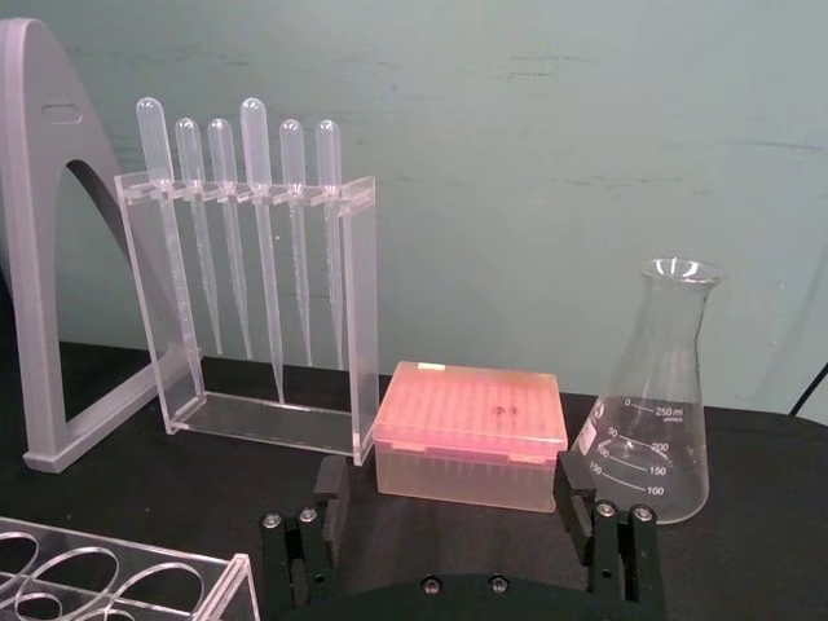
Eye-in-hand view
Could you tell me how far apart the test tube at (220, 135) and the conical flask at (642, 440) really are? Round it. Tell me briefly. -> Between the test tube at (220, 135) and the conical flask at (642, 440), the distance is 30 centimetres.
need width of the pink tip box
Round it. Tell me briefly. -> The span of the pink tip box from edge to edge is 11 centimetres.
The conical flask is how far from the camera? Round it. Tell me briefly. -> From the lens, the conical flask is about 29 centimetres away.
